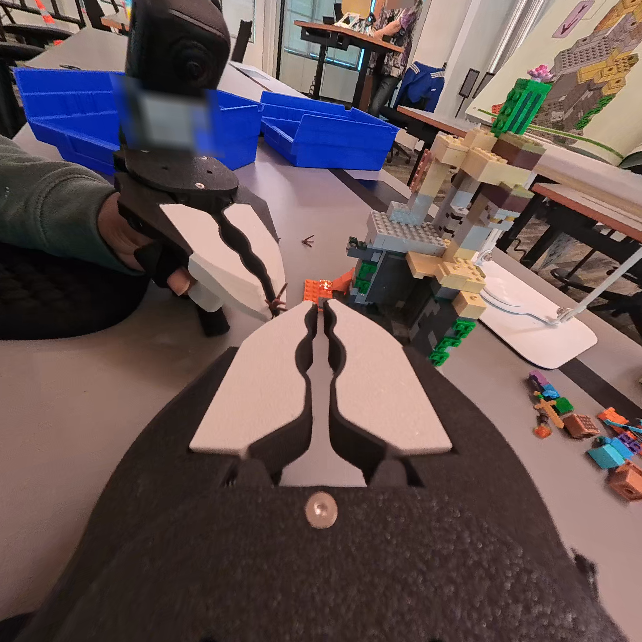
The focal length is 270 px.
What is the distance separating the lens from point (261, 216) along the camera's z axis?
20.0 centimetres

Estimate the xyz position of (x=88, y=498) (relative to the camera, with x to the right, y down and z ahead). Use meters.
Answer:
(-0.126, 0.096, 0.146)

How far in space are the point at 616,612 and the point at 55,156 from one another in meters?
0.758

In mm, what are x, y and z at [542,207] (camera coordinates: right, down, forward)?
(1299, -665, 1582)

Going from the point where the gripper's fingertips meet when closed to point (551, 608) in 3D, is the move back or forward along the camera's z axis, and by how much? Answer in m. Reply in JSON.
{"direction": "back", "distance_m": 0.105}

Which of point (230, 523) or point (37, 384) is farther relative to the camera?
point (37, 384)

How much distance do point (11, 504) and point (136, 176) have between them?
18.9cm

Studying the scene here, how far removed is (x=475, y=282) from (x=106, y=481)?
272mm

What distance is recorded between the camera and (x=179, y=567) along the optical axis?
0.043 meters

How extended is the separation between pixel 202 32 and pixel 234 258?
0.374 feet

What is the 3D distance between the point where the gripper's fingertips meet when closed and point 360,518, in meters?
0.105

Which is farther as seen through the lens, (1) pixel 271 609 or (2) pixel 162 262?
(2) pixel 162 262

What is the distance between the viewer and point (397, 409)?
0.240 feet

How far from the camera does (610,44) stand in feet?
0.869

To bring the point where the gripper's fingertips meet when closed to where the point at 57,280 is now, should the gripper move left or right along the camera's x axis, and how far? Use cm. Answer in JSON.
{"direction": "left", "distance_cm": 21.8}

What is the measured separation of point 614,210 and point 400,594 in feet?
6.238

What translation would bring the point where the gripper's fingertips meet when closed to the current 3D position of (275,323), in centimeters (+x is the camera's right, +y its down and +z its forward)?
(-1.9, 0.9, -3.5)

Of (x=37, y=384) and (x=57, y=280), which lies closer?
(x=37, y=384)

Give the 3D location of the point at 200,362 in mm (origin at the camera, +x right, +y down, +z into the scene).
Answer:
(-98, 33, 217)

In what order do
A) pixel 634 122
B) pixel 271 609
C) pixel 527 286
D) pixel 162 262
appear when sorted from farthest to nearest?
pixel 527 286 → pixel 634 122 → pixel 162 262 → pixel 271 609

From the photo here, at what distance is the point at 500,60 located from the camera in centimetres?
390.3

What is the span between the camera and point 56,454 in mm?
156

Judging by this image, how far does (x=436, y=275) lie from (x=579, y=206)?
1548 mm

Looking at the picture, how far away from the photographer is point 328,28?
8.325 ft

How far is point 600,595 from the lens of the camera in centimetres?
16.2

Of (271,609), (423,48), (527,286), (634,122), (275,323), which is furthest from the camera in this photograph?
(423,48)

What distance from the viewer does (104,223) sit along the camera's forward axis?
20.1cm
